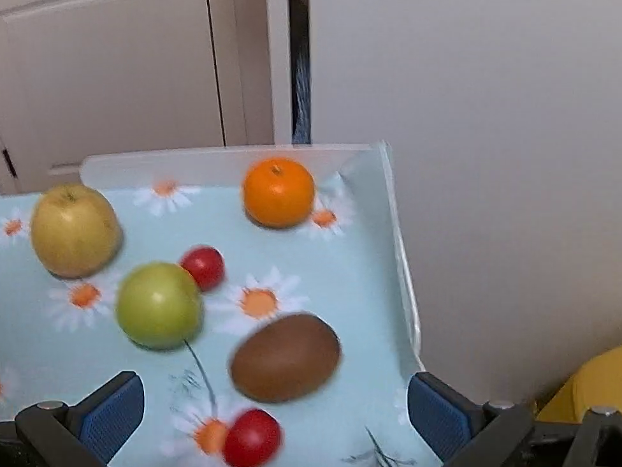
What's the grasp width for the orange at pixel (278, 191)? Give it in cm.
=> 5.8 cm.
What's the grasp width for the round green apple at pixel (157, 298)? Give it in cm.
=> 5.5 cm.
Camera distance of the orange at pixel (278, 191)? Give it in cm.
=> 36.7 cm.
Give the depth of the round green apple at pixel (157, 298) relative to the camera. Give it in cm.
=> 28.4 cm.
